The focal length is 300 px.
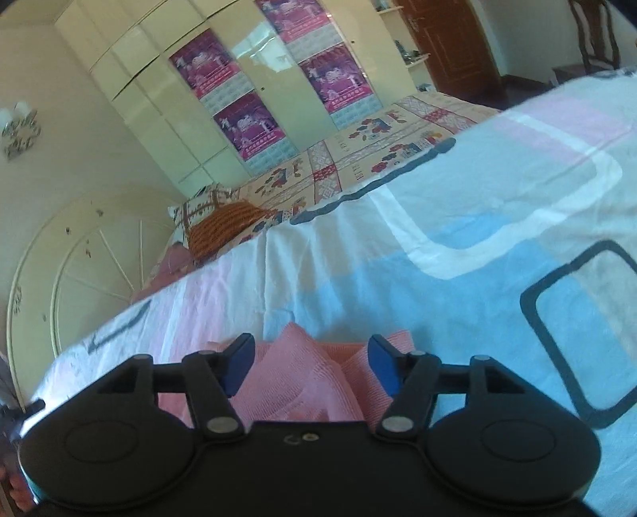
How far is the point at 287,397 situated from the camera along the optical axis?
0.566 feet

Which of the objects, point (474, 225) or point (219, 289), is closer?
point (474, 225)

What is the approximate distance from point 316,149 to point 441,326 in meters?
1.549

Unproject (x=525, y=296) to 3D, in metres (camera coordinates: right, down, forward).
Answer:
(0.135, 0.014, 0.153)

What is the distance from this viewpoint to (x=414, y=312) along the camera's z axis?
0.643 feet

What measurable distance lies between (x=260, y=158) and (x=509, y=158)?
211.1cm

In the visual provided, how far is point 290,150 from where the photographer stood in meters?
2.107

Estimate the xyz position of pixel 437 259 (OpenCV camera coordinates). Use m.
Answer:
(0.096, -0.011, 0.215)

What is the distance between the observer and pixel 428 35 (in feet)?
6.259

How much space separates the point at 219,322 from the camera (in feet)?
1.030

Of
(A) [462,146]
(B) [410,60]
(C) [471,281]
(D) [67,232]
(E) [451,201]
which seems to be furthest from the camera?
(B) [410,60]

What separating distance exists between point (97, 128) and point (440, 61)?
9.537 feet

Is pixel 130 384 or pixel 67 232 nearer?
pixel 130 384

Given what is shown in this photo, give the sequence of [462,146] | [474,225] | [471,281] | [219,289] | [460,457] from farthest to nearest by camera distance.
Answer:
1. [219,289]
2. [462,146]
3. [474,225]
4. [471,281]
5. [460,457]

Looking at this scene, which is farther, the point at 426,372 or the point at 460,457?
the point at 426,372

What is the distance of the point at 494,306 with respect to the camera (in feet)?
0.535

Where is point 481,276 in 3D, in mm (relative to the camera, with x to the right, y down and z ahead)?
(116, 2, 183)

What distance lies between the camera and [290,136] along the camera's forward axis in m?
2.041

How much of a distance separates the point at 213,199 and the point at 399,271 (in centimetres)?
149.4

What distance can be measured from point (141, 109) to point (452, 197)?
93.48 inches

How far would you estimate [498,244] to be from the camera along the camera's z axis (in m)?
0.189

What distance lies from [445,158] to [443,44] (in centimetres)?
281.2

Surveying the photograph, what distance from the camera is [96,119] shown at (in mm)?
1470
